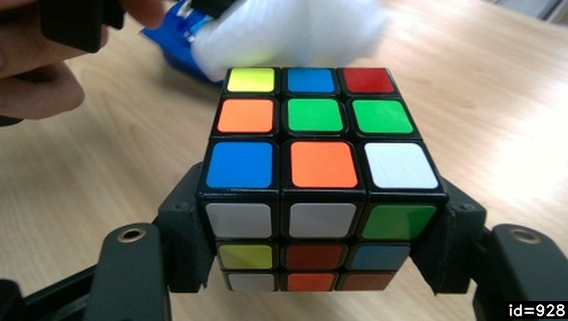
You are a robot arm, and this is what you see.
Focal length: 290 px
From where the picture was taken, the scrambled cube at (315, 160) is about 7.4 cm away.
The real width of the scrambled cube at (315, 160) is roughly 5.8 cm.
